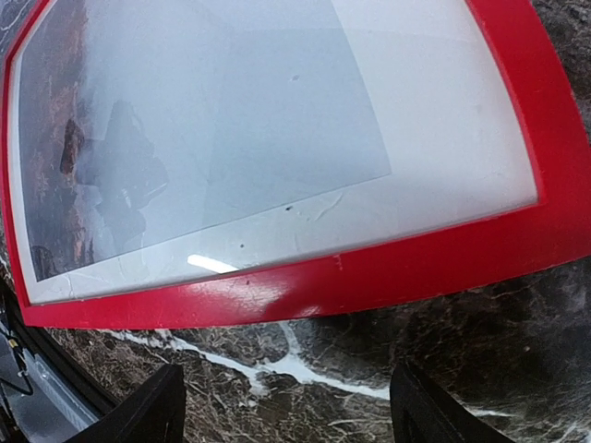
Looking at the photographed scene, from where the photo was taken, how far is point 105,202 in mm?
160

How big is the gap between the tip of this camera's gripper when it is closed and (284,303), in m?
0.03

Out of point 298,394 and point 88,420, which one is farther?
point 88,420

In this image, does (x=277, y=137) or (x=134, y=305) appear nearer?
(x=277, y=137)

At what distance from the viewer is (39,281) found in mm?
224

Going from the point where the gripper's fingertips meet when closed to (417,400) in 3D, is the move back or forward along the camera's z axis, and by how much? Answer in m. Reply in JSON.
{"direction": "back", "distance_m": 0.018}

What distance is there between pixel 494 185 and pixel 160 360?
0.19 metres

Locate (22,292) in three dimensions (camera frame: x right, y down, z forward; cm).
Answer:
(-27.9, 7.4, 24.7)

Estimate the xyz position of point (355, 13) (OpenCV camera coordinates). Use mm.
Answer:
(25, -76, 96)

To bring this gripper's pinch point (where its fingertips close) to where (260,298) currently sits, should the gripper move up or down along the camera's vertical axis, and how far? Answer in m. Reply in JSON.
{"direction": "up", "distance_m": 0.024}

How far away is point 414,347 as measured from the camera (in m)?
0.11

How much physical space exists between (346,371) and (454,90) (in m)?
0.12

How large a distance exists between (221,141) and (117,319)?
0.12 meters

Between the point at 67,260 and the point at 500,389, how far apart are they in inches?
10.43

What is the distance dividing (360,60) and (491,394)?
139 mm

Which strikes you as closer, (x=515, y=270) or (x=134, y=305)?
(x=515, y=270)

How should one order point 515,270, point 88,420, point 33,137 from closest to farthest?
point 515,270 < point 33,137 < point 88,420

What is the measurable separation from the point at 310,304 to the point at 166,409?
59mm

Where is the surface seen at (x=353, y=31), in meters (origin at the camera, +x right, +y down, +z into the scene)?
(0.024, -0.068, 0.098)

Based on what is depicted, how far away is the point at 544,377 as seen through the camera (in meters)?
0.09

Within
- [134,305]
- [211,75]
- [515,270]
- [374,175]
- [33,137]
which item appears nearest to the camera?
[515,270]

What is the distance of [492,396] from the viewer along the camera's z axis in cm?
9.7

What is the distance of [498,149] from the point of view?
8.2 cm

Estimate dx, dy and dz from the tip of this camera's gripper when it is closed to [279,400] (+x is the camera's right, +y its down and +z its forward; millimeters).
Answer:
(-4, 35, 45)

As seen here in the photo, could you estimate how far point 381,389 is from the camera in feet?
0.38

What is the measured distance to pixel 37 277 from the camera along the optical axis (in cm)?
22.5

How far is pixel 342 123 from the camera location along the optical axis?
0.10 m
